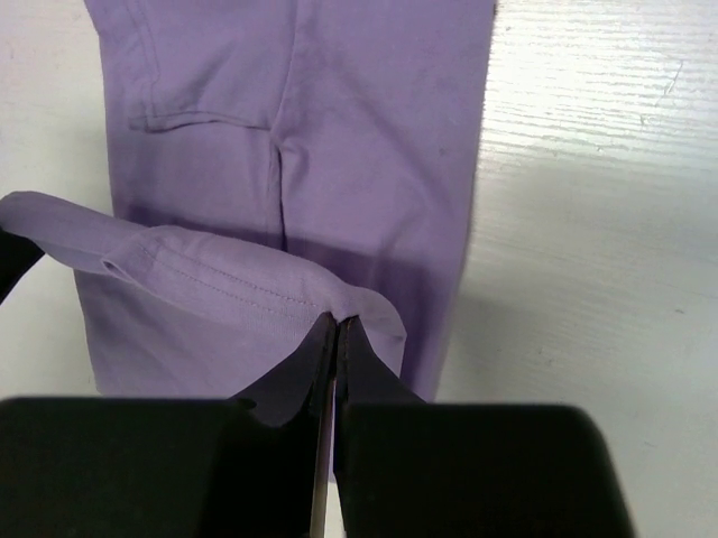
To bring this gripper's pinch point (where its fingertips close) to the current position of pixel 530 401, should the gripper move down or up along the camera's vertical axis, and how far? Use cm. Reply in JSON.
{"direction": "down", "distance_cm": 4.5}

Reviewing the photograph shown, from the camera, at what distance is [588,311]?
0.19 meters

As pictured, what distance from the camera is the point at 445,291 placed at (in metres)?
0.22

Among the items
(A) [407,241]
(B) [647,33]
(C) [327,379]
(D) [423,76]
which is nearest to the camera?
(C) [327,379]

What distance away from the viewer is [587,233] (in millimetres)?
187

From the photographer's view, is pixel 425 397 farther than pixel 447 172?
Yes

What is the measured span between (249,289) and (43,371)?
0.30m

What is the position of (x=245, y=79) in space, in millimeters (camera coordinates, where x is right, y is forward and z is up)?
(-59, 224, 101)

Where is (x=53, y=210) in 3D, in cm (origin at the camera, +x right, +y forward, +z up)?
(-15.7, 22.2, 3.4)

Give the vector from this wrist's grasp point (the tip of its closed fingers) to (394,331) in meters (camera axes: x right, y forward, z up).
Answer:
(0.022, 0.044, -0.008)

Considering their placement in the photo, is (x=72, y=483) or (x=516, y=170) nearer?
(x=72, y=483)

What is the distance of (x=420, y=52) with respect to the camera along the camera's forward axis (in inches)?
7.62

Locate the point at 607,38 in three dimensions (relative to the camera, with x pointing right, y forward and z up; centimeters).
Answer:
(9.6, 16.8, 9.2)

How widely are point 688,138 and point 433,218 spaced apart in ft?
0.34

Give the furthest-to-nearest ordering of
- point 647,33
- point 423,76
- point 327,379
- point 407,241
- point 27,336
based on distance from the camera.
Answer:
point 27,336, point 407,241, point 423,76, point 647,33, point 327,379

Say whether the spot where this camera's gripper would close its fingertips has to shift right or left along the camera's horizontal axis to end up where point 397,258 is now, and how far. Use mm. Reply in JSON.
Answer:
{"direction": "right", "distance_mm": 26}

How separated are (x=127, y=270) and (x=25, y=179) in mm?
192

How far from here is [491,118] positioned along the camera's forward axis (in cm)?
19.0

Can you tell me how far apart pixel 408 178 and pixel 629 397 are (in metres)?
0.14

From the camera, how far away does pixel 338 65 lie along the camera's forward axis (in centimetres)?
20.5

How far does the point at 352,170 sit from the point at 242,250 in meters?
0.07

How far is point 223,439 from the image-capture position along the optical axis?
0.03 m

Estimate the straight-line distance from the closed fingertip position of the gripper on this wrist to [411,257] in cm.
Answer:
8.1

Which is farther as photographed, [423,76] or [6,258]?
[6,258]

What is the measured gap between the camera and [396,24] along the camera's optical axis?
0.19 metres

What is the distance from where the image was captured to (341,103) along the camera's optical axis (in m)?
0.21

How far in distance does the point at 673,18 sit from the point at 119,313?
1.057ft
